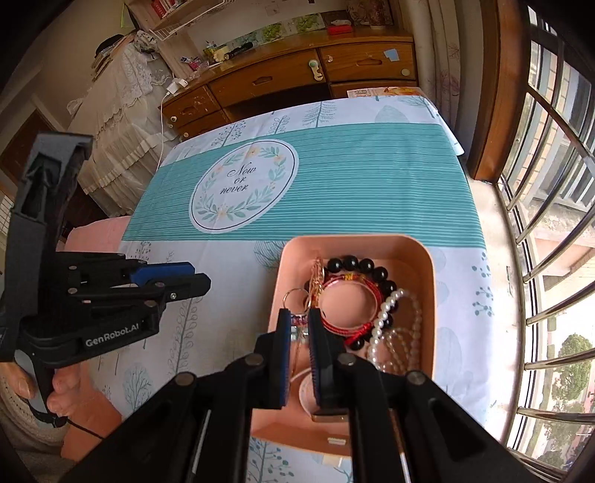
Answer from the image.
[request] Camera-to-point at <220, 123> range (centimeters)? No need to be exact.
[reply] Roughly 93 cm
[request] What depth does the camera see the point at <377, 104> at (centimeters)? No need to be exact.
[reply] Roughly 34 cm
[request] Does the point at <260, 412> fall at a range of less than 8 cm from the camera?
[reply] Nope
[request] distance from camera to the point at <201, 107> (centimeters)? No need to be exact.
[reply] Roughly 83 cm
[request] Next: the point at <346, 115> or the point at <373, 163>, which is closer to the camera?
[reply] The point at <373, 163>
